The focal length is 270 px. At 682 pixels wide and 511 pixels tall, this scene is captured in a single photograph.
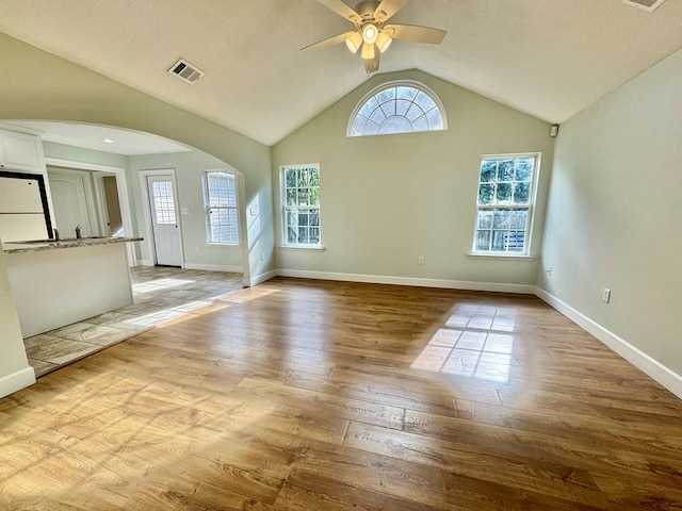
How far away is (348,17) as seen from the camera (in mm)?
2010

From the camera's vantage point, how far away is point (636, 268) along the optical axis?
232 centimetres

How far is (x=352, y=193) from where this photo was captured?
470 cm

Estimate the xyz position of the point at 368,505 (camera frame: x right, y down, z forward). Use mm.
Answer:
(119, 1092, 1177)

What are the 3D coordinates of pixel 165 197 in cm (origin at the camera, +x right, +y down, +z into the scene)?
(-384, -127, 590)

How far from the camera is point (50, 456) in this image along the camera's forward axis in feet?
4.68

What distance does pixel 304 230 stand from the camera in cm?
521

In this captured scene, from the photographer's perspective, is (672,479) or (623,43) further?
(623,43)

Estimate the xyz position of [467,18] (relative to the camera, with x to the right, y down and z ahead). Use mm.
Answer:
(1158, -2175, 2471)

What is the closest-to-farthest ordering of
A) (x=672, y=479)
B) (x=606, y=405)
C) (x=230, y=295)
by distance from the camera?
(x=672, y=479)
(x=606, y=405)
(x=230, y=295)

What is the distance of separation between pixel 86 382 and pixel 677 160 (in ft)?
15.5

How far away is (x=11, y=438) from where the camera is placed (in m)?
1.54

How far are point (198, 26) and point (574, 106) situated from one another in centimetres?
402

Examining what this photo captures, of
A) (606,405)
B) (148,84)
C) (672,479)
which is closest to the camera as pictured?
(672,479)

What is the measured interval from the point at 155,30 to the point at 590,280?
471 cm

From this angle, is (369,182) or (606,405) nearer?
(606,405)

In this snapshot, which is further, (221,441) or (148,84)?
(148,84)

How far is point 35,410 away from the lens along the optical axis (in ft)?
5.76

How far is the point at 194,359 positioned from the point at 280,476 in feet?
4.77

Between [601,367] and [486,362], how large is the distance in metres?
0.93

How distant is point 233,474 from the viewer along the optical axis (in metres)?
1.33

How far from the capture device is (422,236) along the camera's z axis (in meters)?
4.47

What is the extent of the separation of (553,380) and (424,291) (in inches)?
91.2
